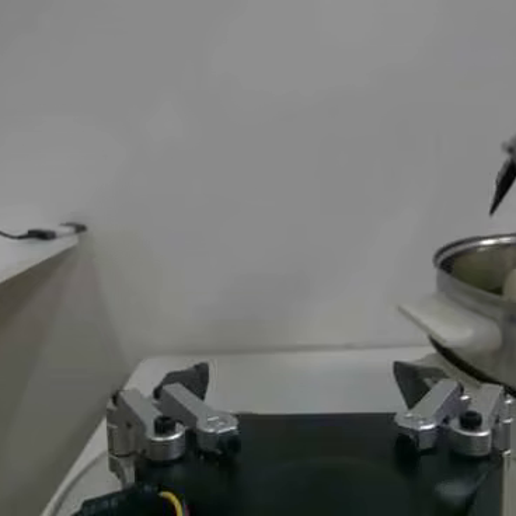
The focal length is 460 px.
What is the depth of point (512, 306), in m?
0.323
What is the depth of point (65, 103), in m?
0.671
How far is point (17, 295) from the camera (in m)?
0.751
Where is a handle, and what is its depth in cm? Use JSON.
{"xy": [460, 328], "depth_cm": 34.3}
